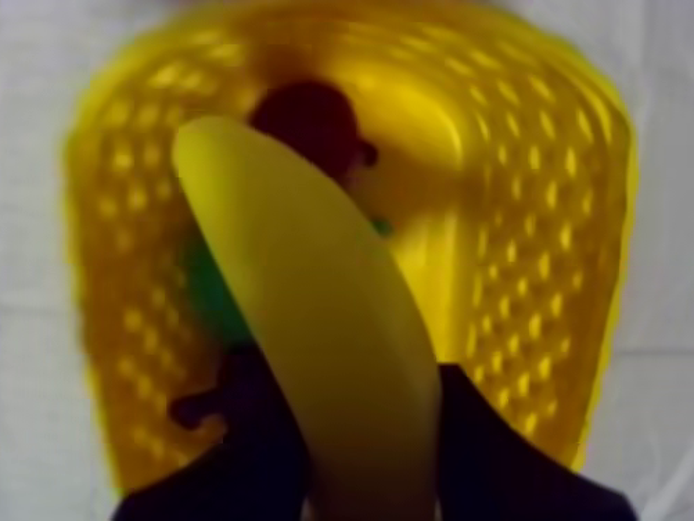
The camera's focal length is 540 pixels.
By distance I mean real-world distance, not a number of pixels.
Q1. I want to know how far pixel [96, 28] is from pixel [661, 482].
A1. 48.0 cm

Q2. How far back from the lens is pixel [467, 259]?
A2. 25.5 cm

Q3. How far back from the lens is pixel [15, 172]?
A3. 22.8 cm

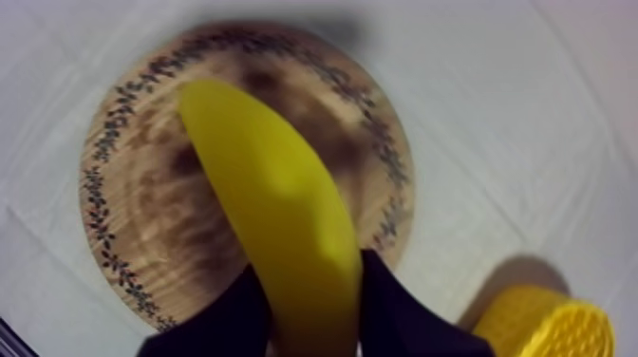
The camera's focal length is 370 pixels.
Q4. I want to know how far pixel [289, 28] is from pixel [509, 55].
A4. 22.9 cm

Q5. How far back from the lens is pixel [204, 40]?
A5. 29.0 cm

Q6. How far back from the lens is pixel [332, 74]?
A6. 30.8 cm

